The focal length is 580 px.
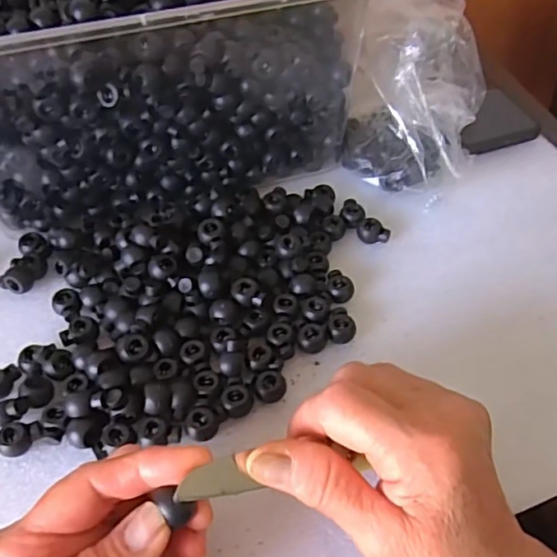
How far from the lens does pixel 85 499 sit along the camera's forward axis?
22.5 centimetres

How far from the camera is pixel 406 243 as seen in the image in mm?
396

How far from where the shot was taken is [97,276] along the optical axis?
14.49 inches

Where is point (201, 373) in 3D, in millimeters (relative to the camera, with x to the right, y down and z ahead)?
(-43, 53, 324)

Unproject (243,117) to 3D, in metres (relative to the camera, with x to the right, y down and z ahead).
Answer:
(-0.023, -0.107, 0.390)

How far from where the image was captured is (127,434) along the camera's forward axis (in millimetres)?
303

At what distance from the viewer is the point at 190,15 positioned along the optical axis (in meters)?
0.316

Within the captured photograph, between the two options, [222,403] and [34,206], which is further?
[34,206]

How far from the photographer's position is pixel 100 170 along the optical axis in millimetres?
391

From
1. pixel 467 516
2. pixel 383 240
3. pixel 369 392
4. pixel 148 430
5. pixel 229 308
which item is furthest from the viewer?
pixel 383 240

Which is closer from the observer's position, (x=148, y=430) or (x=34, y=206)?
(x=148, y=430)

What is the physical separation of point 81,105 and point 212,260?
0.119 m

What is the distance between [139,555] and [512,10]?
32.34 inches

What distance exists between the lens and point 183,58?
359mm

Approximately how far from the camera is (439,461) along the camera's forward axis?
0.212 metres

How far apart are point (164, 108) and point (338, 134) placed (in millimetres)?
130

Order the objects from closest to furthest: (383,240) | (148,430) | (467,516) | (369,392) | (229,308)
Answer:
(467,516), (369,392), (148,430), (229,308), (383,240)

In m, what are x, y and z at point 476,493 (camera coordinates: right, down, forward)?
(0.078, 0.084, 0.220)

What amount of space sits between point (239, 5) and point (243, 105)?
72 millimetres

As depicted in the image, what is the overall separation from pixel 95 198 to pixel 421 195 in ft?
0.762

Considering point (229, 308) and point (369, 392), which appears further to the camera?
point (229, 308)

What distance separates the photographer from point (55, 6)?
368mm

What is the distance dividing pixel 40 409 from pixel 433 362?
0.222m
